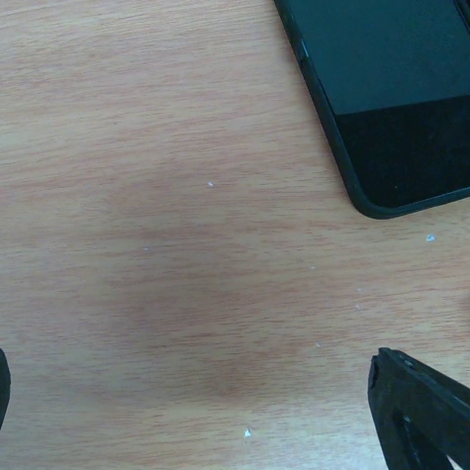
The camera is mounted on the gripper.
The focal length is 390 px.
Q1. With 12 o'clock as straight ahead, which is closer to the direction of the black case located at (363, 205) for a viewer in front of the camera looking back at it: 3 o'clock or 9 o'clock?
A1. 9 o'clock

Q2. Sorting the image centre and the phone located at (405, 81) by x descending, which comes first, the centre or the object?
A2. The object

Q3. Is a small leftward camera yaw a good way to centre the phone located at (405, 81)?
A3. No

